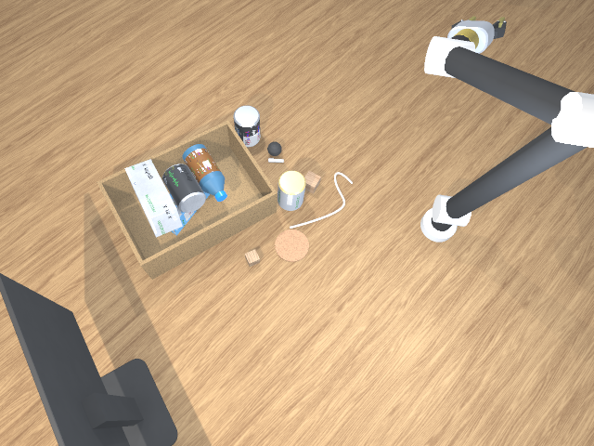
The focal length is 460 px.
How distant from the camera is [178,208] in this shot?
117.5cm

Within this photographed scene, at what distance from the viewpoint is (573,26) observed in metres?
1.650

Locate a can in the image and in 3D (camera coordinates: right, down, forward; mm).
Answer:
(290, 190), at (-16, -87, 1196)

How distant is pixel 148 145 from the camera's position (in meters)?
1.346

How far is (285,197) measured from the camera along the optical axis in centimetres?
121.8

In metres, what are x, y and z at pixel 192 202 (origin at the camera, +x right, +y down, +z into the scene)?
(-0.261, -0.052, 1.140)

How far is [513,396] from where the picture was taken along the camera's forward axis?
1.136 meters

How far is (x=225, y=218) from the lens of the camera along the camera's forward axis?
44.94 inches

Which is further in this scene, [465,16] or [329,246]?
[465,16]

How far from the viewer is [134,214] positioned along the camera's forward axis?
49.44 inches

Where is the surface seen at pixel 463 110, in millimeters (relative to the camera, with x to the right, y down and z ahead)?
(539, -365, 1471)

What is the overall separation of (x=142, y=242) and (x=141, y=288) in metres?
0.125

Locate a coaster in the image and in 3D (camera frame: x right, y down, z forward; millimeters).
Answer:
(291, 245), at (-14, 62, 1249)

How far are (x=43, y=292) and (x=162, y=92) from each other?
67.9 cm

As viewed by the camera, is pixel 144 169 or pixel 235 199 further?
pixel 235 199

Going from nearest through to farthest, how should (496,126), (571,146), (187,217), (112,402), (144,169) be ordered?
(571,146)
(112,402)
(144,169)
(187,217)
(496,126)

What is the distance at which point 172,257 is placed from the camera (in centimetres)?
114.6

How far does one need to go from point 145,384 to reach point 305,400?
0.385 meters

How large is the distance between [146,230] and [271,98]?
1.865ft
